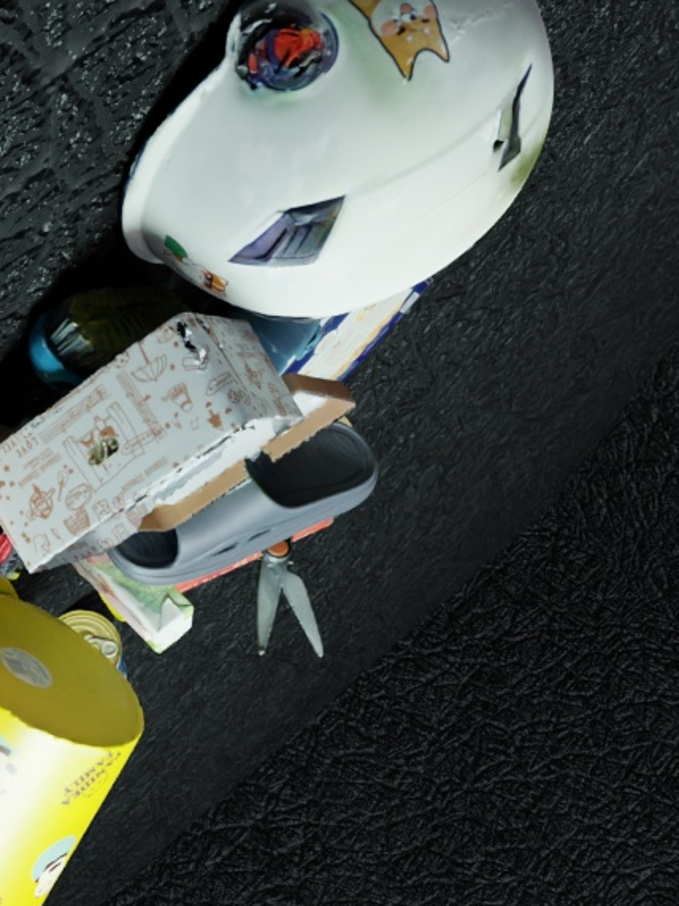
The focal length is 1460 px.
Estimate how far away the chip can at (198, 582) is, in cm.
128.9
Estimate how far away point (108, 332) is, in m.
0.890
